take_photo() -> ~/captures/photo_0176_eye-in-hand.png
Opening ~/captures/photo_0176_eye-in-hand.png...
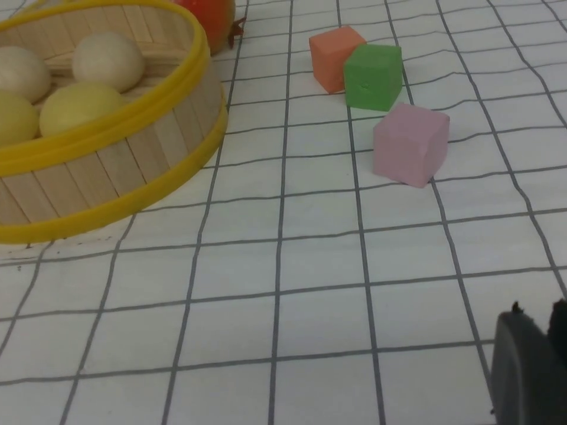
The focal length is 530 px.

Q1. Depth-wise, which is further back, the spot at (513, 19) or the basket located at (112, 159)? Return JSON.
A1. {"estimate": "spot at (513, 19)"}

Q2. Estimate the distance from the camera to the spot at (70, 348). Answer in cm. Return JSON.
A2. {"estimate_cm": 28.7}

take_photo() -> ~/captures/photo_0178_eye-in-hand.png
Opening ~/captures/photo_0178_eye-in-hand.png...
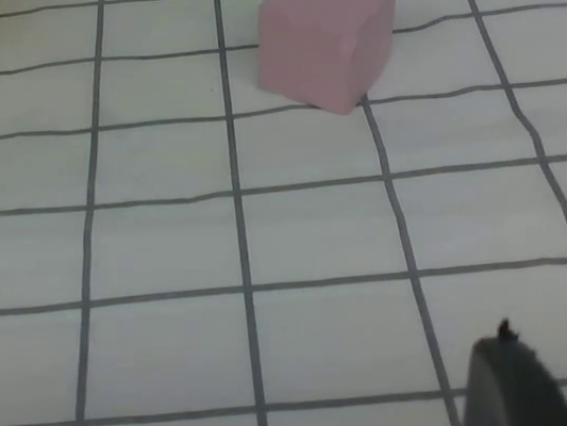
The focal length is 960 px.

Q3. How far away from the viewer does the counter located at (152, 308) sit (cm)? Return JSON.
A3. {"estimate_cm": 28.1}

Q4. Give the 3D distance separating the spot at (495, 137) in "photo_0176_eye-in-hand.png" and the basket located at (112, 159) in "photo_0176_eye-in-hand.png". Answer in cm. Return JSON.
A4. {"estimate_cm": 24.3}

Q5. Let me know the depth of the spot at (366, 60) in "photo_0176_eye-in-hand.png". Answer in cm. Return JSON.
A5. {"estimate_cm": 38.4}

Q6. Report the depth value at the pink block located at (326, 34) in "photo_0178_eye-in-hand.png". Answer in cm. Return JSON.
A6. {"estimate_cm": 31.5}

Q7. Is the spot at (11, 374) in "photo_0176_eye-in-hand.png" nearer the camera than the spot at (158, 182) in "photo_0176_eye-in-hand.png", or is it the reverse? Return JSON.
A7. {"estimate": "spot at (11, 374) in \"photo_0176_eye-in-hand.png\""}

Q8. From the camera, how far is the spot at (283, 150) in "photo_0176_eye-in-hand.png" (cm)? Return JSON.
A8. {"estimate_cm": 38.4}

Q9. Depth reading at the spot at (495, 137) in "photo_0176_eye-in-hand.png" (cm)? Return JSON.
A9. {"estimate_cm": 34.8}

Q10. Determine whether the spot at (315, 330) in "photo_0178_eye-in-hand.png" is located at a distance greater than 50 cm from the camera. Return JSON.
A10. {"estimate": false}

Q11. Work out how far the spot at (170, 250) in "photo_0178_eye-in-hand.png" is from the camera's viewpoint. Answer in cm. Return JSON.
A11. {"estimate_cm": 29.6}

